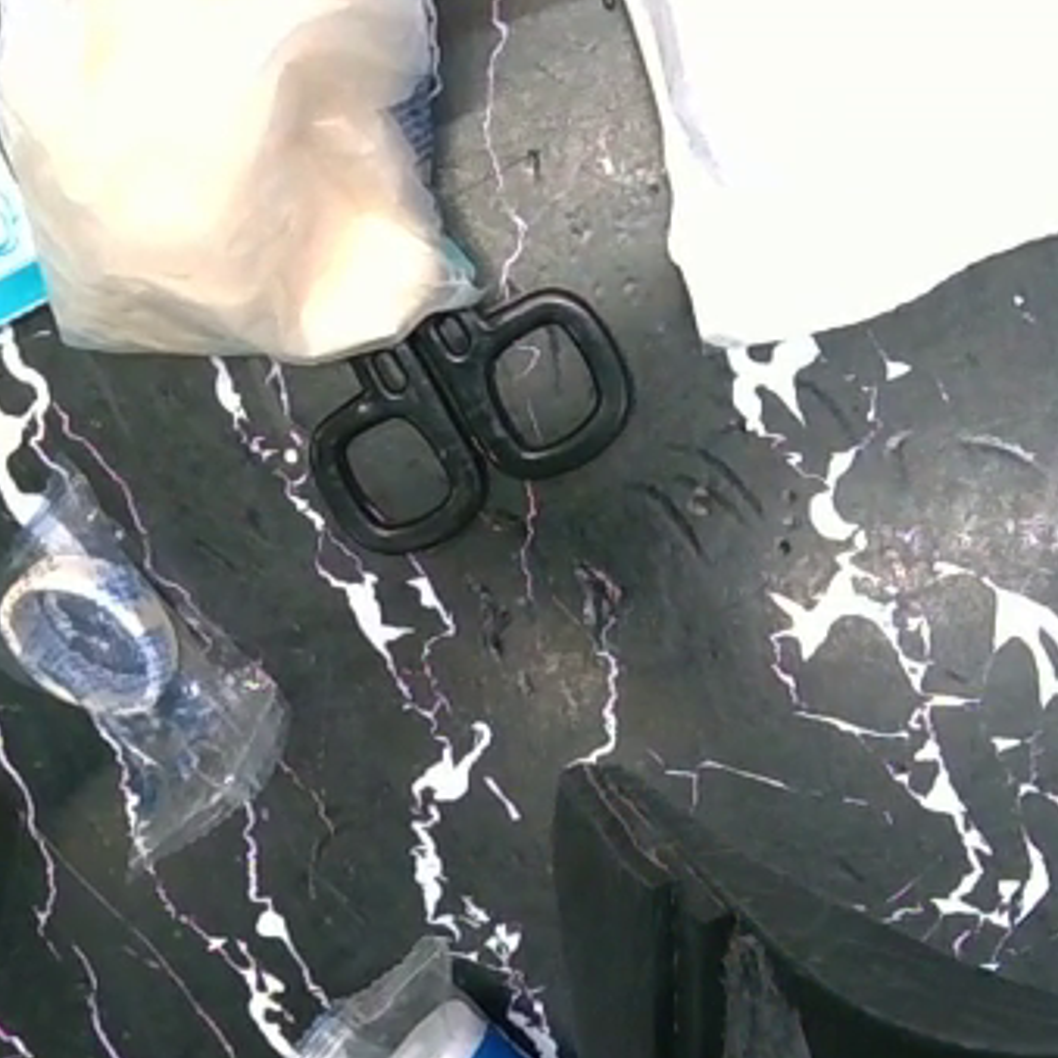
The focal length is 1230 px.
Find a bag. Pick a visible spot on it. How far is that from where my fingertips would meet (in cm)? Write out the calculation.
Where the fingertips would meet: pixel (281, 786), depth ≈ 14.9 cm
Bag: pixel (210, 51), depth ≈ 17.0 cm
Ahead = object depth − fingertip depth = 17.0 − 14.9 = 2.1 cm
Right of the fingertips ≈ -1.1 cm
Down from the fingertips ≈ -10.0 cm
Distance = √(ahead² + right² + down²) = √(2.1² + (-1.1)² + (-10.0)²) = 10.3 cm
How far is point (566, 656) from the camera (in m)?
0.248
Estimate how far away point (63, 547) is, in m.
0.257
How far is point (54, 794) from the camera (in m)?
0.285
